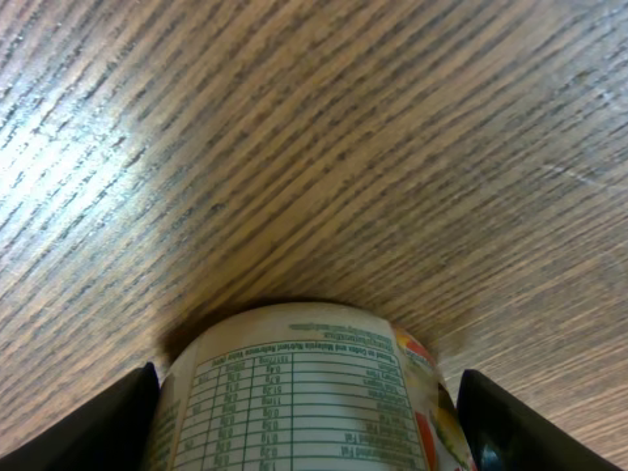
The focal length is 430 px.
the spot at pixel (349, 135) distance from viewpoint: 7.2 centimetres
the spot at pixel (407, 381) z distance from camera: 7.8 centimetres
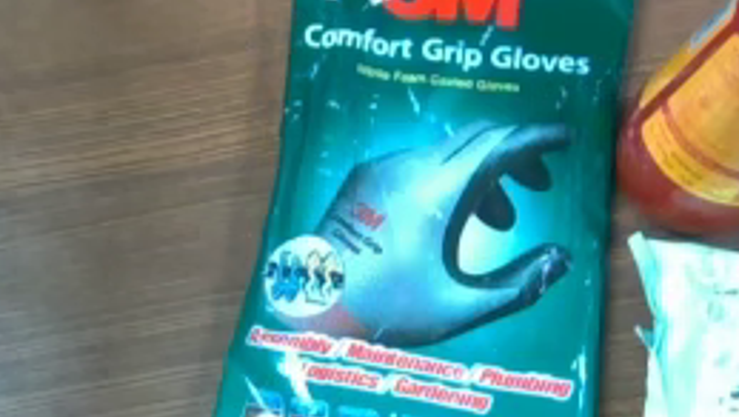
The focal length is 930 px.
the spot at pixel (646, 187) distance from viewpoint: 35.2 centimetres
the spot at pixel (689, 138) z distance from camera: 31.4 centimetres
